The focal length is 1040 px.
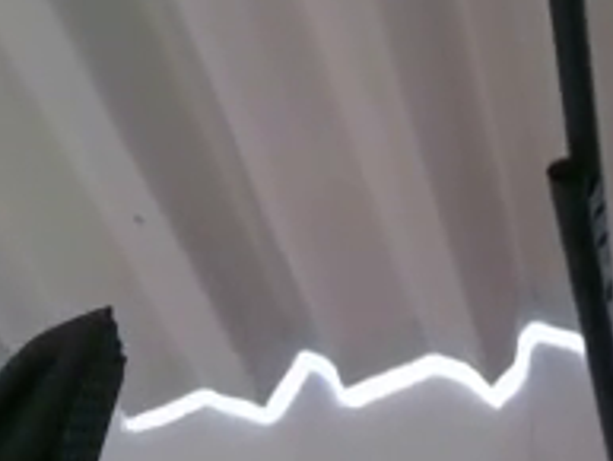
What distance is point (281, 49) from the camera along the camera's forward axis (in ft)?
4.197

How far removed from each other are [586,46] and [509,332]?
36.86 inches

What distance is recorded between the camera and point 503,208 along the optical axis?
1.394 metres

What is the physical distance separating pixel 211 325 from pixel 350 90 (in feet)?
1.422

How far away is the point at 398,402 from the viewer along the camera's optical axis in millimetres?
1478

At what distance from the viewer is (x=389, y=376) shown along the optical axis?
4.991 ft

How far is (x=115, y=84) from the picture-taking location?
51.96 inches

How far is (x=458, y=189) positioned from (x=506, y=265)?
0.153m

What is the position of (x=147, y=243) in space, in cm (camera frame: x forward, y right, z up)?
(147.4, -21.4, -2.3)

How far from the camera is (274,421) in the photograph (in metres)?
1.530

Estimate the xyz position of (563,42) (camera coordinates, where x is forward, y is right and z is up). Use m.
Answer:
(0.576, 0.143, 0.102)

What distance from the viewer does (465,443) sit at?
4.543ft

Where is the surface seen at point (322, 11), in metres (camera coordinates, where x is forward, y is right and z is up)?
(1.237, 0.023, 0.247)

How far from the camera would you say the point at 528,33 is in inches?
47.99

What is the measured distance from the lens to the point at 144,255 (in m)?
1.487
